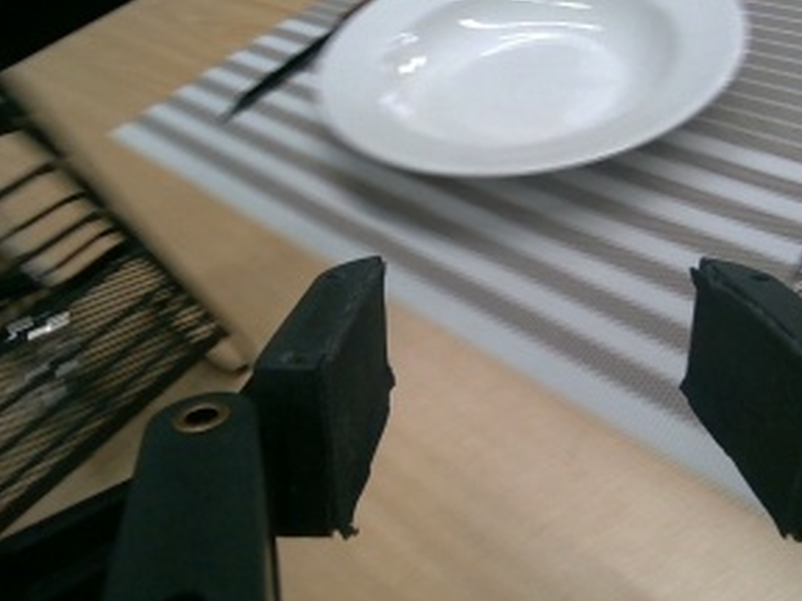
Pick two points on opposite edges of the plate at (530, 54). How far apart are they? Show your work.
Real size ~ 20.4 cm
Edges: (315, 95), (744, 23)
Size in pixels = sqrt((744 - 315)**2 + (95 - 23)**2) = 435 px
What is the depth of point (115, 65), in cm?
44.2
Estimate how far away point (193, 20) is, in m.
0.470
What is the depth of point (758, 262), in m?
0.228
